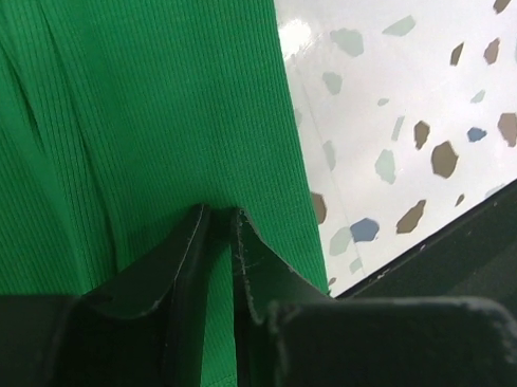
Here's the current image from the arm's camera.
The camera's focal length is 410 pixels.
Is the tool tip left of the green cloth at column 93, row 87?
(A) No
(B) Yes
Answer:
A
Along the direction of approach, how far does the green cloth lie ahead of the tips?
(A) 32 mm
(B) 16 mm
Answer:
B
